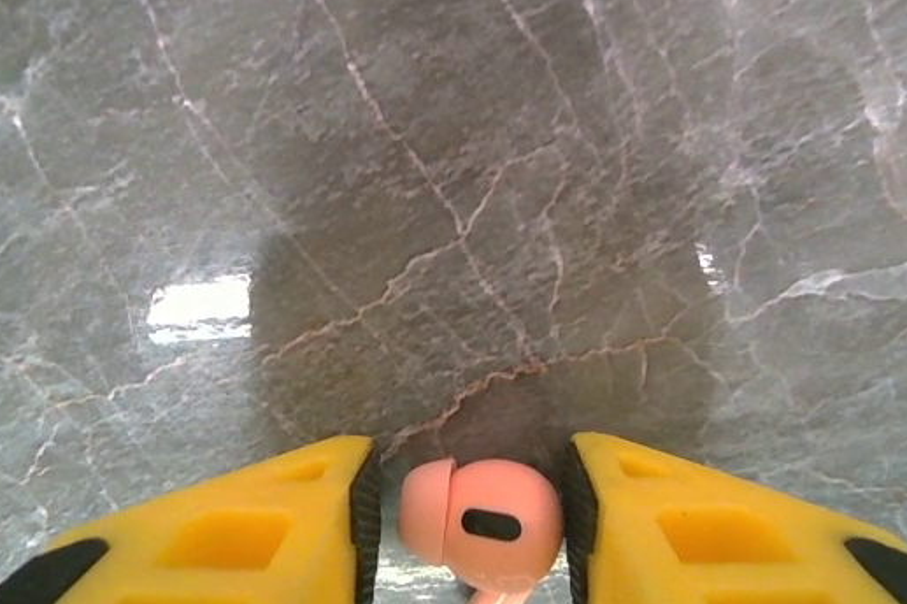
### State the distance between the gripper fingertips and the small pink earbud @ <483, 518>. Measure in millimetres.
11 millimetres.

